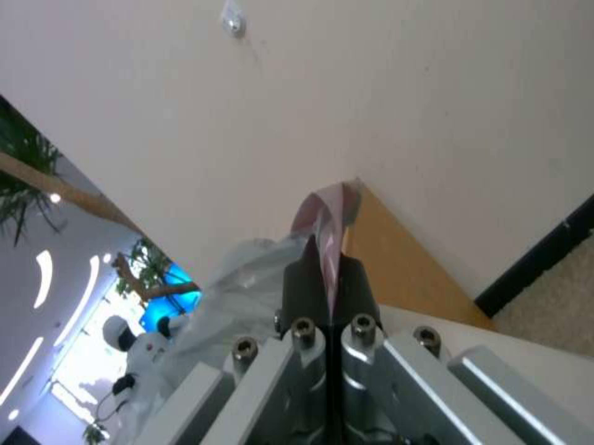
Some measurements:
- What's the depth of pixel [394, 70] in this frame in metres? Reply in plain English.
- Pixel [394, 70] appears at a camera distance of 0.625 meters.
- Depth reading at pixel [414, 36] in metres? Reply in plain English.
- Measured from the camera, pixel [414, 36] is 0.597 meters away.
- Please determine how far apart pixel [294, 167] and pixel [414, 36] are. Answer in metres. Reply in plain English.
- The Euclidean distance from pixel [294, 167] to pixel [414, 36] measures 0.331 meters.
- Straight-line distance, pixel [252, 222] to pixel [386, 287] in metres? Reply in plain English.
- The real-world distance between pixel [252, 222] and pixel [386, 287] is approximately 0.445 meters.
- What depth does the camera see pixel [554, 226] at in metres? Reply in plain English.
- Pixel [554, 226] appears at a camera distance of 0.658 meters.
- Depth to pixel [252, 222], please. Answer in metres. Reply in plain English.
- From the lens, pixel [252, 222] is about 0.828 meters away.
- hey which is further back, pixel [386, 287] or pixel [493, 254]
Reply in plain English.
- In this photo, of pixel [386, 287] and pixel [493, 254], the more distant one is pixel [493, 254].
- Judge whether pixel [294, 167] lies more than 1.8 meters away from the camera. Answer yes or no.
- no
